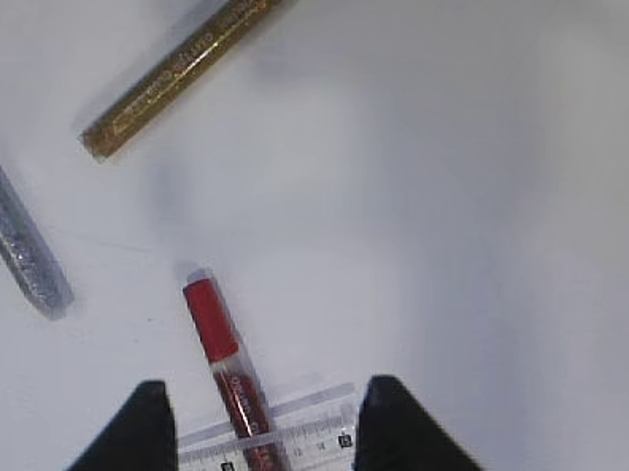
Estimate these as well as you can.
Give the depth of the red glue pen seen at (245, 421) relative to the camera.
About 12.5in.
What's the as-the-crow-flies distance from the ruler seen at (321, 446) to the red glue pen seen at (245, 421)?
About 1.3in.
So how far away from us is the point at (137, 438) in this picture?
About 3.7in.
Estimate the distance between the camera and the ruler seen at (321, 446).
About 12.5in.
Give the depth of the point at (550, 205) relative to the camera.
About 12.8in.
